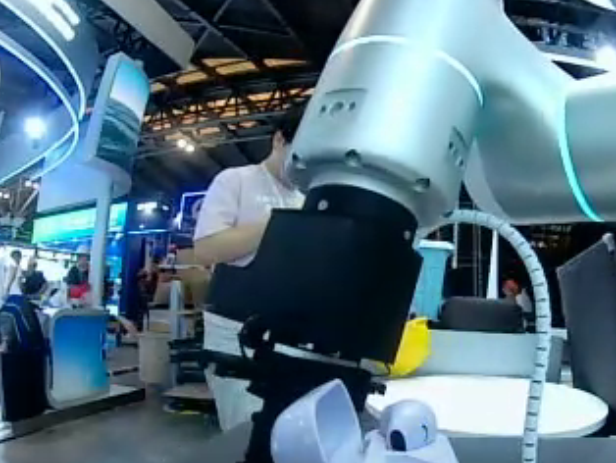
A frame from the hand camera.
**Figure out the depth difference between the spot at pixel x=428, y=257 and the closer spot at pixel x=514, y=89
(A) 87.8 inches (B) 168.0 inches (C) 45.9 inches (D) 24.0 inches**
C

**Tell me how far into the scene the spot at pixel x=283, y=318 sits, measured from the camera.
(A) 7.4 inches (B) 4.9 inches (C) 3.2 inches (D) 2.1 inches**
A

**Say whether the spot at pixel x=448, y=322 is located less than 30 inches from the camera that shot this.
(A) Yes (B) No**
B

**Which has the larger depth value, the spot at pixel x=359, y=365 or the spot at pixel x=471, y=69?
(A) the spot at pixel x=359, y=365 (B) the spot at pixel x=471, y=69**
B

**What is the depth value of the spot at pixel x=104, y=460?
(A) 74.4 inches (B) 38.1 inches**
A

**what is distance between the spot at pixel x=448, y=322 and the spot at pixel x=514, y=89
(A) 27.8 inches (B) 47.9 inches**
B

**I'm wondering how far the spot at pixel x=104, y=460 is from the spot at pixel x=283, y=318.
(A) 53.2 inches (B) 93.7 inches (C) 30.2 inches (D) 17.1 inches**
B

